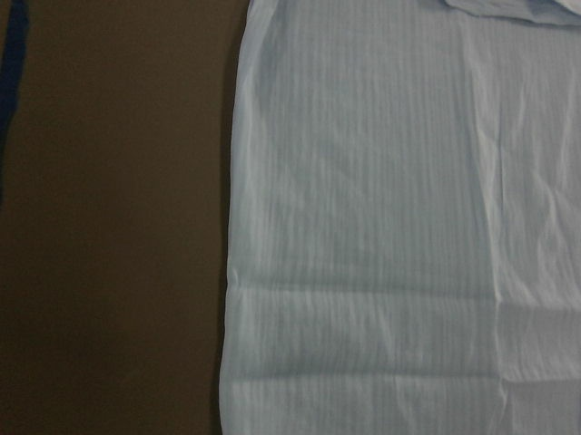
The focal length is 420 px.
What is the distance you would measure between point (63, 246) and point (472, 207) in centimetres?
21.9

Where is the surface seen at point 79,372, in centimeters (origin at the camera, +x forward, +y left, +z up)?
(18.1, 9.1, -6.6)

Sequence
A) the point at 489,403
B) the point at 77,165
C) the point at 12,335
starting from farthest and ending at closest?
the point at 489,403, the point at 77,165, the point at 12,335

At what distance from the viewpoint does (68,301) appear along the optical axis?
0.19 meters

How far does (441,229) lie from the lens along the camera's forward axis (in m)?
0.24

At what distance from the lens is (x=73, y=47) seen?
8.33 inches

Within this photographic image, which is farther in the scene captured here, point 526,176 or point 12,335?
point 526,176

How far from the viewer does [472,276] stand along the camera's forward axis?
0.24 metres

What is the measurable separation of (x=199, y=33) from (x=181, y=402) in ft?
0.62

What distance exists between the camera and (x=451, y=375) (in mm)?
223

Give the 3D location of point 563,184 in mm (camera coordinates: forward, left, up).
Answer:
(271, -175, 23)

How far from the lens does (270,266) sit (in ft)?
0.69

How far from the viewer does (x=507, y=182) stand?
260mm

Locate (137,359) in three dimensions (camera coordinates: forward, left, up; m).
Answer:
(0.188, 0.068, -0.062)

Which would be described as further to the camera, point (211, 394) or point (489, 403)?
point (489, 403)

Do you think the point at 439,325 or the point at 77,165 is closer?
the point at 77,165

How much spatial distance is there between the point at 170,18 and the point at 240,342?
17.5 cm

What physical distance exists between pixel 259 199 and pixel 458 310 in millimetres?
125

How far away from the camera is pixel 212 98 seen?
8.83 inches

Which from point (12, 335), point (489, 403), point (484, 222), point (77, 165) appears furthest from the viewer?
point (484, 222)

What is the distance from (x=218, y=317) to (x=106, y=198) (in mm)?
77

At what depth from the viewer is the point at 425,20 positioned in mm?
272

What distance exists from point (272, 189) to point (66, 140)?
102 millimetres
